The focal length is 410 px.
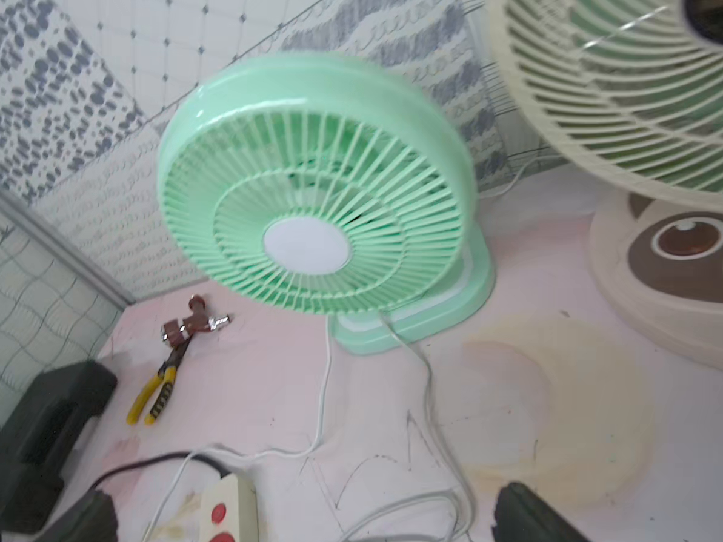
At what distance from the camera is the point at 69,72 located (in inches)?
19.54

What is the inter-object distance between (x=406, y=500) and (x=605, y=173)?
262mm

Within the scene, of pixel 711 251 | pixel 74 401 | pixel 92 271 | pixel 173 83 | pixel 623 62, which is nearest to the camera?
pixel 623 62

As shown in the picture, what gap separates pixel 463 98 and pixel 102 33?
43.4 cm

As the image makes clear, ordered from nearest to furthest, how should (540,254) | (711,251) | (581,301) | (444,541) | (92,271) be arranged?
(444,541) → (711,251) → (581,301) → (540,254) → (92,271)

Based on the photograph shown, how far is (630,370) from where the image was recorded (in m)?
0.331

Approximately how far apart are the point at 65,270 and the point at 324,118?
0.823 metres

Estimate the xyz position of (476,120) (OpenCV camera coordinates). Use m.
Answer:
(0.123, -0.157, 0.483)

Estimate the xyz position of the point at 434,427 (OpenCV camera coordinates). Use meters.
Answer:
(0.060, 0.126, 0.365)

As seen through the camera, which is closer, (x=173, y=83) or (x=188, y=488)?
(x=188, y=488)

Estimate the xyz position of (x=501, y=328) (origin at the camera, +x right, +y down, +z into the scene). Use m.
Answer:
(0.125, 0.050, 0.400)

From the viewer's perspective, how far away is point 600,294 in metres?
0.380

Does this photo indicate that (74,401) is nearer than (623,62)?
No

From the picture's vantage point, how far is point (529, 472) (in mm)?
313

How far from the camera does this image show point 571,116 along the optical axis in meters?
0.268

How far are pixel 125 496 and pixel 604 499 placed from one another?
0.508 meters

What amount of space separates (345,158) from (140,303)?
77.5cm

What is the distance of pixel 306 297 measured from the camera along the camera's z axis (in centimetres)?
34.3

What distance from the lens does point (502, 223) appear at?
48.8 cm

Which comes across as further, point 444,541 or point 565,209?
point 565,209

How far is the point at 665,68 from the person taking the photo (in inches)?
9.01

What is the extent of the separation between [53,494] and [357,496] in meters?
0.479

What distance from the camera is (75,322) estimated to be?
30.14 inches
